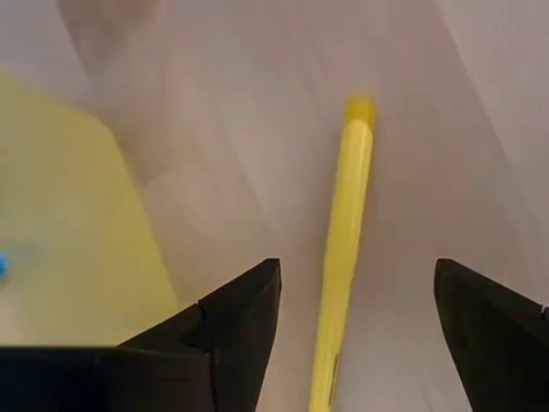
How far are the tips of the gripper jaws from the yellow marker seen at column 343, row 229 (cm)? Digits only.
2.7
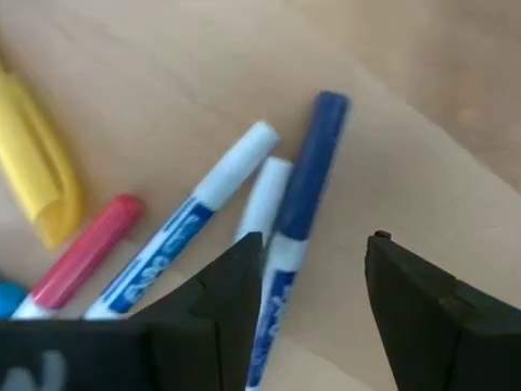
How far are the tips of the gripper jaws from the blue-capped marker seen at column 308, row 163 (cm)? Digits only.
3.0
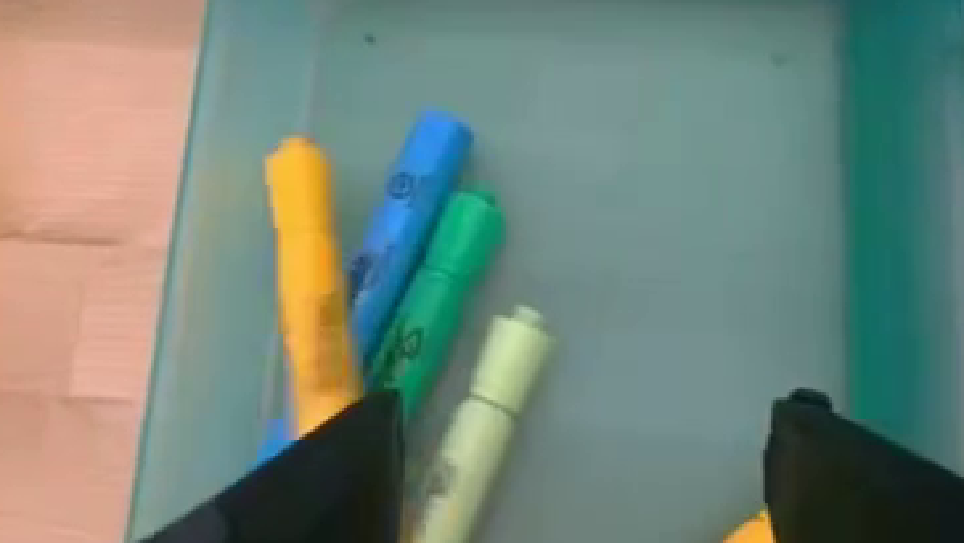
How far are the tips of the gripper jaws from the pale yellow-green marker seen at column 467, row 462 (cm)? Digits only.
12.0
